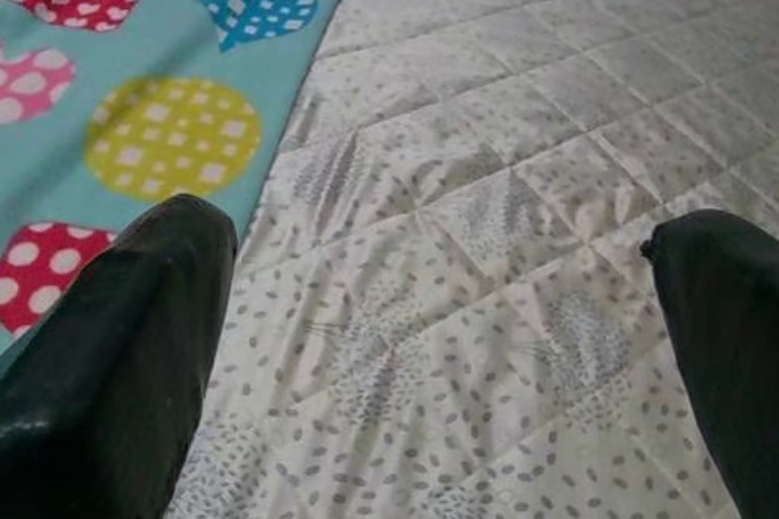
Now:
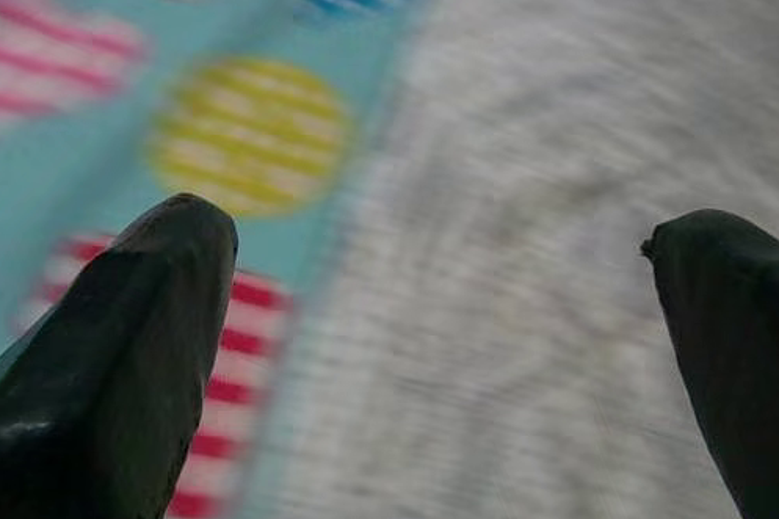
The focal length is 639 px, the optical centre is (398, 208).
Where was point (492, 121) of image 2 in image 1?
[395, 117]
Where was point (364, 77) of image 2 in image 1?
[277, 87]
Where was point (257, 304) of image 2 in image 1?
hidden
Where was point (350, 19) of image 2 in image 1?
[262, 43]
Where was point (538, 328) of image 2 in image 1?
[446, 279]
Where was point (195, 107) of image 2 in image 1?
[122, 118]
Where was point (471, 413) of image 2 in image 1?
[390, 351]
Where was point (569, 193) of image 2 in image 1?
[467, 171]
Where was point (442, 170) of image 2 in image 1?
[352, 158]
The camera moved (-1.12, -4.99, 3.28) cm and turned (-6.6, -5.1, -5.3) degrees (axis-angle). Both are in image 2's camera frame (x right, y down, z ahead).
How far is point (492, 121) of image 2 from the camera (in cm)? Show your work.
In image 1: (395, 117)
Lens distortion: small
Without the rotation = (395, 117) rotated by (6.6, 5.1, 5.3) degrees = (465, 43)
Shift in y = 43 - 121 = -78 px
Pixels from centre = 43 - 208 = -165 px
Depth = (focal length × move down - pixels from centre × move ahead) / shift = (639 × (-4.99) - (-165) × 3.28) / (-78) = (-3188.61 - (-541.2)) / (-78) = -2647.41 / (-78) = 33.9 cm
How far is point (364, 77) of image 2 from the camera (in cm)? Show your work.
In image 1: (277, 87)
Lens distortion: small
Without the rotation = (277, 87) rotated by (6.6, 5.1, 5.3) degrees = (348, 2)
Shift in y = 2 - 77 = -75 px
Pixels from centre = 2 - 208 = -206 px
Depth = (focal length × move down - pixels from centre × move ahead) / shift = (639 × (-4.99) - (-206) × 3.28) / (-75) = (-3188.61 - (-675.68)) / (-75) = -2512.93 / (-75) = 33.5 cm
